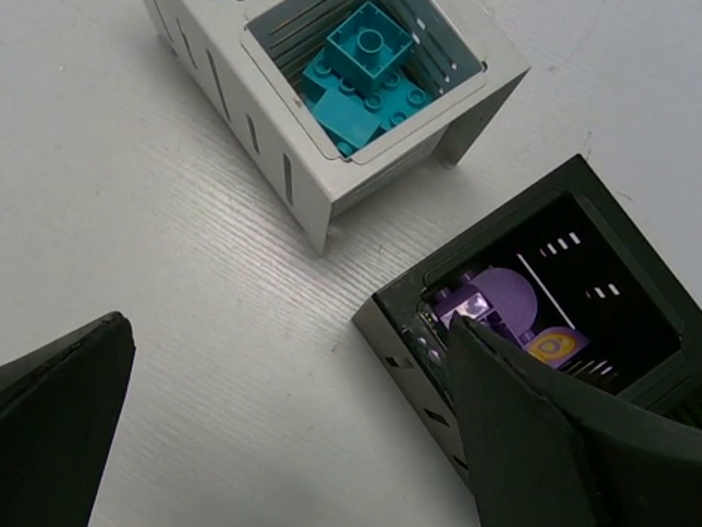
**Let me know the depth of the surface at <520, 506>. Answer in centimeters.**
10.2 centimeters from the camera.

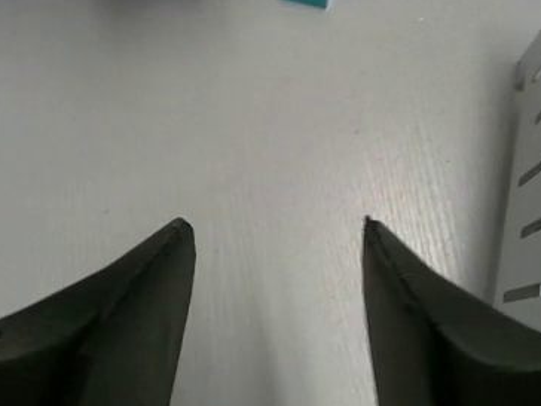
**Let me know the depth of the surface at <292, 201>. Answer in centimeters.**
35.0 centimeters from the camera.

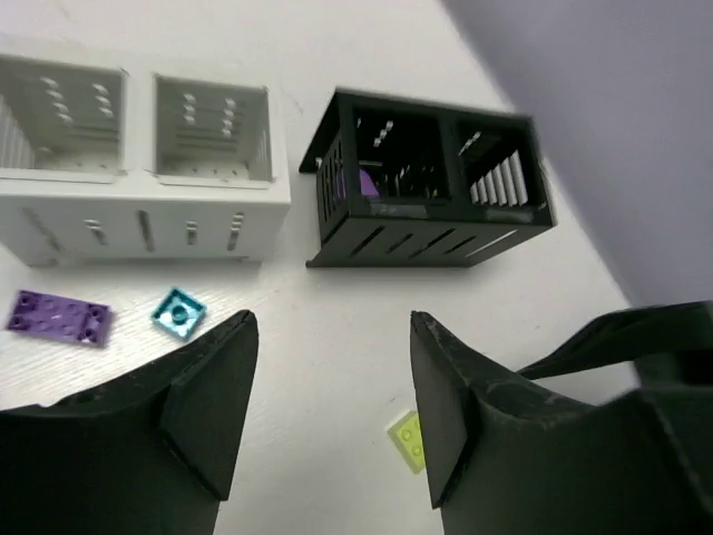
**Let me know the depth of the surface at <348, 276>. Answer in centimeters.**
39.9 centimeters from the camera.

